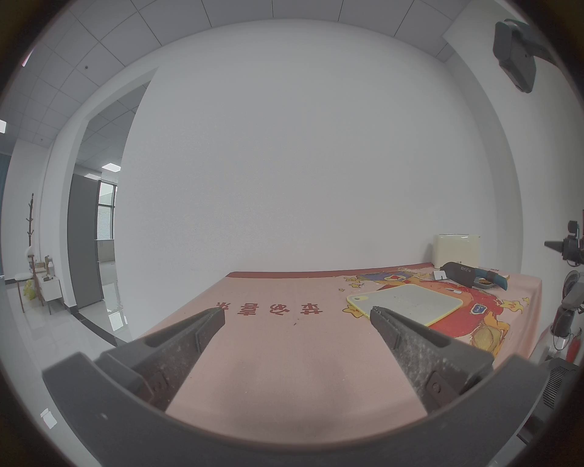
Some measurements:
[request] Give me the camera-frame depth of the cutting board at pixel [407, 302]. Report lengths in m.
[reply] 0.311 m.
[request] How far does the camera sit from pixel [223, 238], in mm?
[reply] 686 mm.
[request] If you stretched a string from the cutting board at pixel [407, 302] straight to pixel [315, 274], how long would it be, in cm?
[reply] 37.0 cm.
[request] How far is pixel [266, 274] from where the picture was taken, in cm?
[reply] 65.1 cm.
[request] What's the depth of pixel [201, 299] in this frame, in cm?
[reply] 36.7 cm.
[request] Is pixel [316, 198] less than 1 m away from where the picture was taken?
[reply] Yes.
